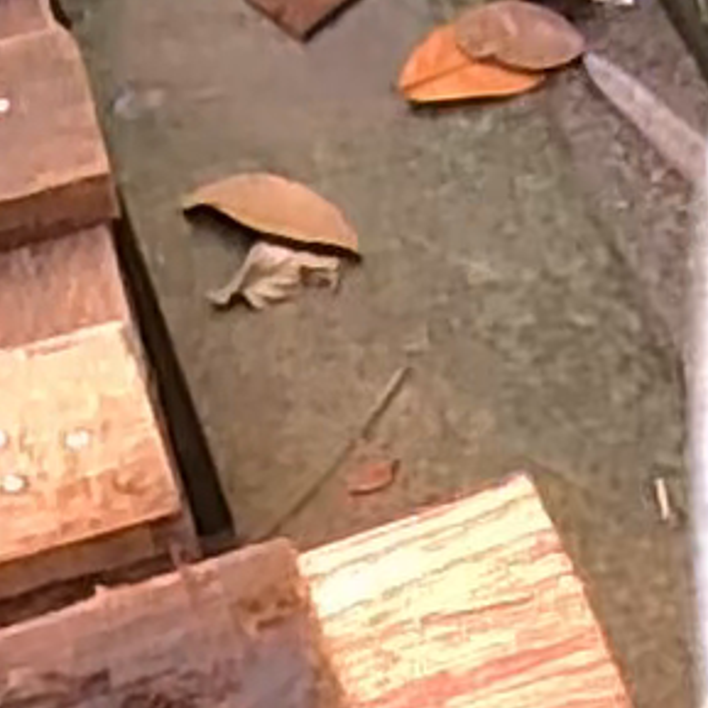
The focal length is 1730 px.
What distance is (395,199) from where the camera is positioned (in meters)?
0.994

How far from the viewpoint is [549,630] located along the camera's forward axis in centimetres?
36.0

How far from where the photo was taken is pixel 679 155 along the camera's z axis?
101.1 centimetres

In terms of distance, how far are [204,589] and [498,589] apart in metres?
0.062

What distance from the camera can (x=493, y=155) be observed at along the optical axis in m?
1.007

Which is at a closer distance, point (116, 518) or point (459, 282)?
point (116, 518)

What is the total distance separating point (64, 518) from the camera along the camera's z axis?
1.350ft

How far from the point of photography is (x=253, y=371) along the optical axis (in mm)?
938

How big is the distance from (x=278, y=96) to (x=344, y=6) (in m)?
0.079

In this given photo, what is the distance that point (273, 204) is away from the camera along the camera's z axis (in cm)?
98.9

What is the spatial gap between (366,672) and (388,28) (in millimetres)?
756

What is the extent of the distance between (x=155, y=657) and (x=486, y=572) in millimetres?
72

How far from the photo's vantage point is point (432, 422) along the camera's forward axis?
0.921m

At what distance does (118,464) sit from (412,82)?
25.39 inches

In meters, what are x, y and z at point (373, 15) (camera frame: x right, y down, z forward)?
(0.012, -0.210, 1.069)

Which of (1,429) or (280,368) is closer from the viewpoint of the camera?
(1,429)

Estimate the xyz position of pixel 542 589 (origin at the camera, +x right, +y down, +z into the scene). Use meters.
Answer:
(0.039, 0.049, 0.364)

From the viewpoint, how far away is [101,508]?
16.28 inches

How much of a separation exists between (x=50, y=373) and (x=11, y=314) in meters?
0.046

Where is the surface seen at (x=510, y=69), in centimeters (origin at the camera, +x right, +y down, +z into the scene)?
(9.3, -16.9, 102.7)
